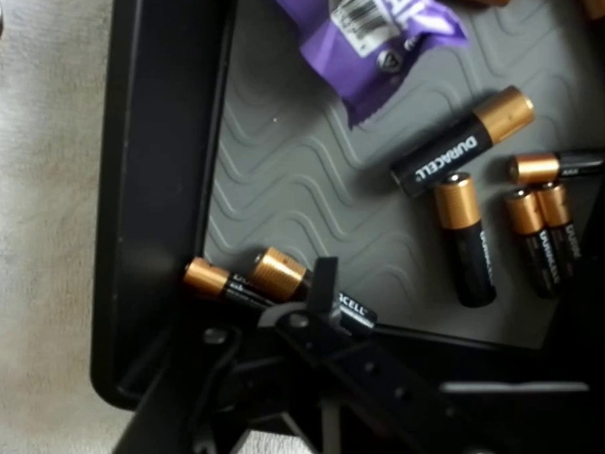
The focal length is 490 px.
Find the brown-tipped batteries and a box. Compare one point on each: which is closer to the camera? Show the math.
Brown-tipped batteries: at (461, 143), depth ≈ 15.7 cm
Box: at (153, 172), depth ≈ 13.6 cm
Comparison: 13.6 < 15.7
Closer to the camera: box
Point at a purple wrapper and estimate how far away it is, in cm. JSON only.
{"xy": [365, 51], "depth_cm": 13.6}
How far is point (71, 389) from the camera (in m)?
0.20
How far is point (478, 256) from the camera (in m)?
0.17
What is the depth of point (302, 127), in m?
0.17
